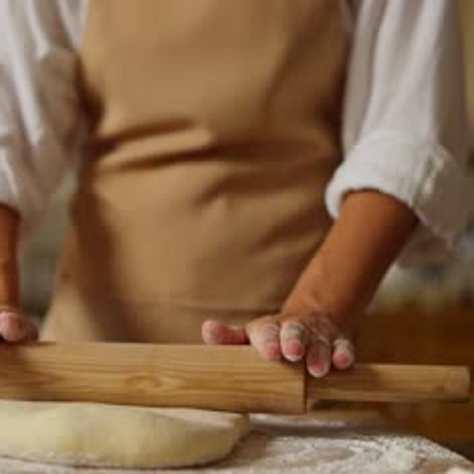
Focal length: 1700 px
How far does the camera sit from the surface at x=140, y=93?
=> About 1.4 metres.
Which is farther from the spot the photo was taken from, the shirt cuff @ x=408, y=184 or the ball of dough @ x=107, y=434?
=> The shirt cuff.
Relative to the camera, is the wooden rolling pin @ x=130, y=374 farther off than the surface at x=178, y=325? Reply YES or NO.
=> NO.
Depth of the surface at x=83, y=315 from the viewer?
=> About 1.4 metres.
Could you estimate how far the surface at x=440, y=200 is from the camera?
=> About 1.3 metres.
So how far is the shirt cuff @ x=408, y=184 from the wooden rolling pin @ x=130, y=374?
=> About 0.3 metres.
